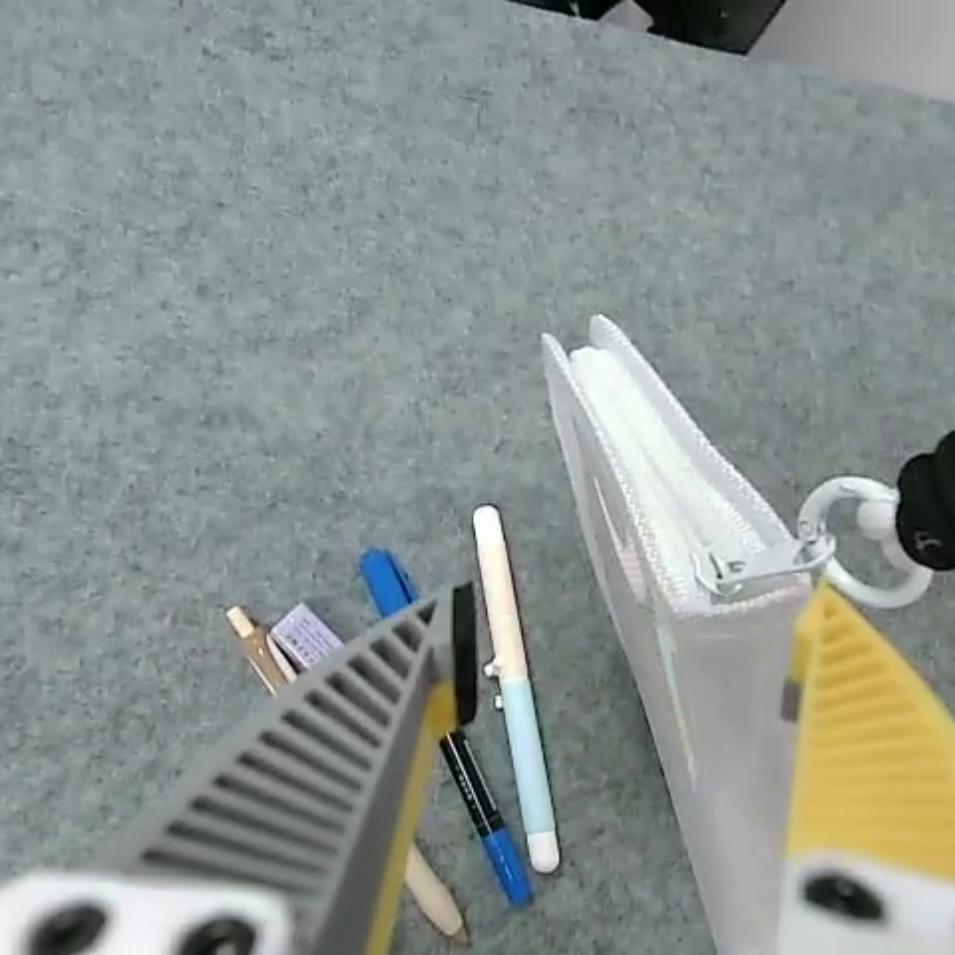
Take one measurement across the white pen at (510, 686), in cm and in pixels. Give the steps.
Actual size ≈ 14.1 cm
Opposite edges: (478, 507), (543, 871)
Size in the image = √((543 - 478)² + (871 - 507)²) = 370 px
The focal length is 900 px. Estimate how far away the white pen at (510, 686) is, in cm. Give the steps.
Depth = focal length · actual size / size in the image = 900 · 14.1 / 370 = 34.3 cm
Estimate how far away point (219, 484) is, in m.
0.351
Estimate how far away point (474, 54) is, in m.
0.480
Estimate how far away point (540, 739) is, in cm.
35.6
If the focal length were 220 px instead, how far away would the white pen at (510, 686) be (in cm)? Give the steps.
Depth = focal length · actual size / size in the image = 220 · 14.1 / 370 = 8.4 cm
